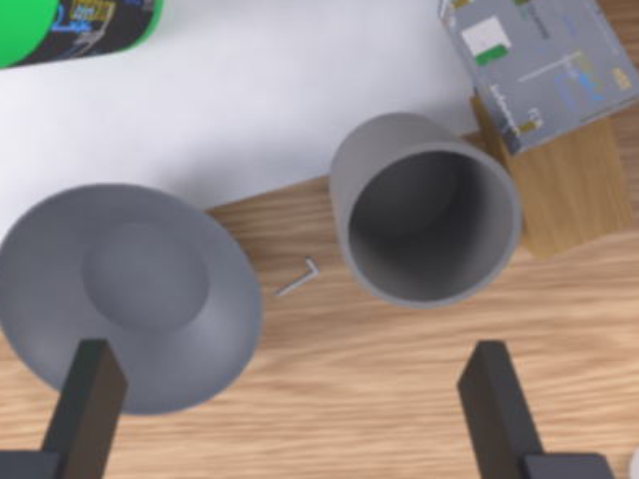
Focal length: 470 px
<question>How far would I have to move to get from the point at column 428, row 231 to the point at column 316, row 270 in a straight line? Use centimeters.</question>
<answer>8</answer>
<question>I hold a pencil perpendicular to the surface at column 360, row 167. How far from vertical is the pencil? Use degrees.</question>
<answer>89</answer>
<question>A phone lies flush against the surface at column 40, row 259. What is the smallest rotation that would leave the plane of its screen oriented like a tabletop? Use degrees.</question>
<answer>42</answer>
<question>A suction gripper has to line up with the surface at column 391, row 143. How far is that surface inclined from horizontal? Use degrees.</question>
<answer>90</answer>
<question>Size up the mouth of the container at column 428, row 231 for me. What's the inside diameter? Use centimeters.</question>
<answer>8</answer>
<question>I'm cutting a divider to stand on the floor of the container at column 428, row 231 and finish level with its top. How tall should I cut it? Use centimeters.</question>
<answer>8</answer>
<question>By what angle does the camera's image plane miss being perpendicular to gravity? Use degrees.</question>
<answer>25</answer>
